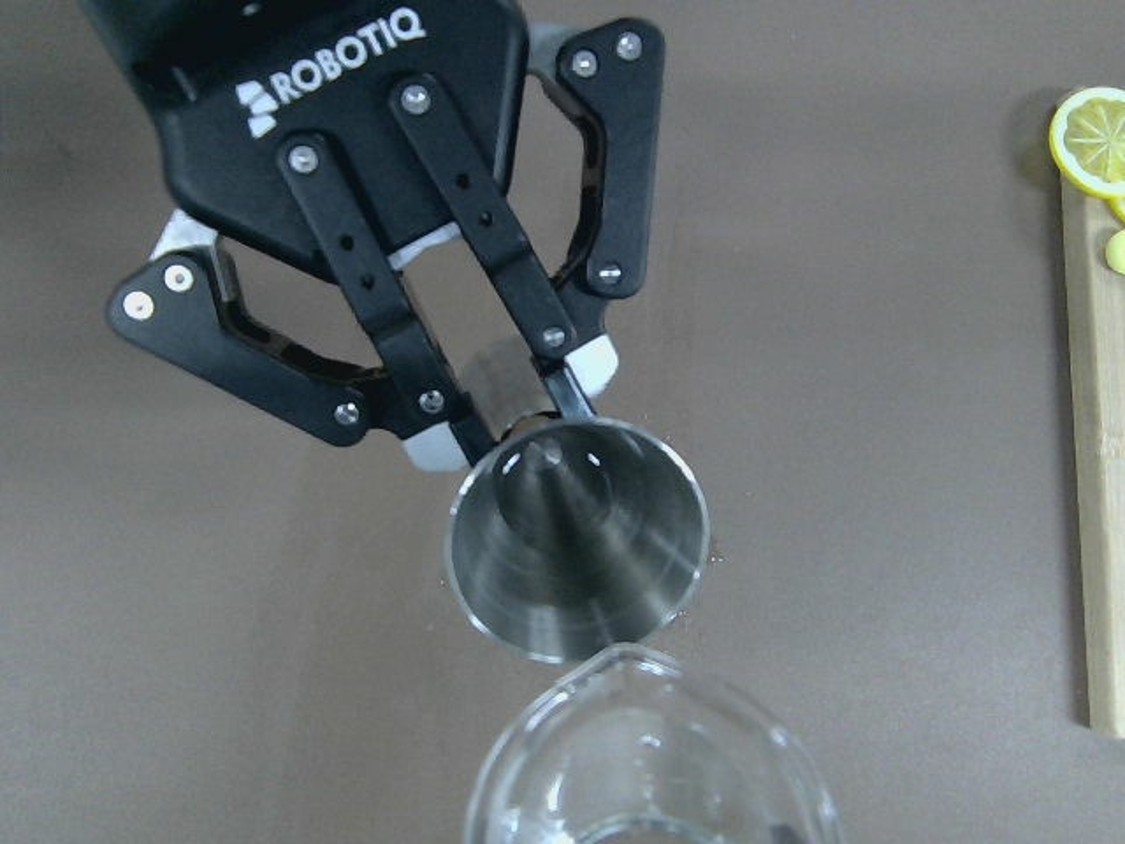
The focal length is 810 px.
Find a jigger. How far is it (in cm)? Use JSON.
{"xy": [580, 528], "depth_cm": 17.6}
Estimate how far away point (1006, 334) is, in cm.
41.9
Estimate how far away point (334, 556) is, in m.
0.37
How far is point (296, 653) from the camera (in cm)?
36.2
